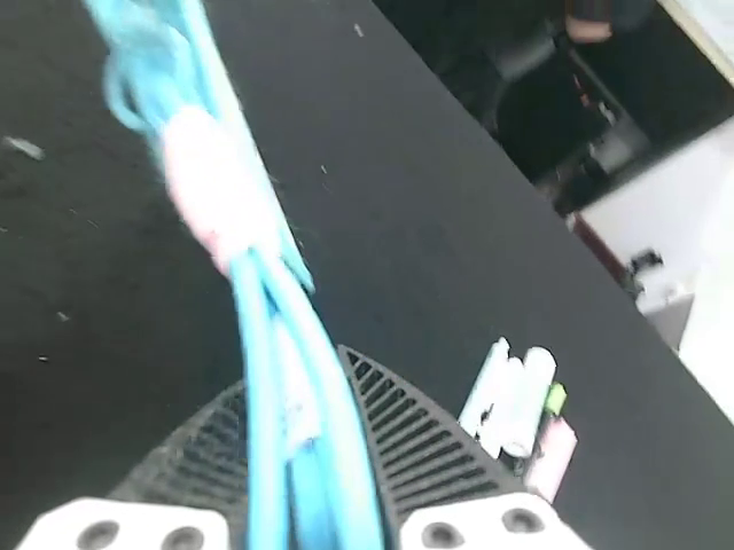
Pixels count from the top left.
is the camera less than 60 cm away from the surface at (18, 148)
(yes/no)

yes

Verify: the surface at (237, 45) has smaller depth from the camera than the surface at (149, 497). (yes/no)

no

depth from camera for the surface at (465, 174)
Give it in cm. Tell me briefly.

The camera is separated from the surface at (465, 174) by 42.5 cm.

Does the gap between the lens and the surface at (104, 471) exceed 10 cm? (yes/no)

yes

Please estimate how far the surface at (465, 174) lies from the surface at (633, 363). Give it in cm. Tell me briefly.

The surface at (465, 174) and the surface at (633, 363) sit about 20.6 cm from each other.

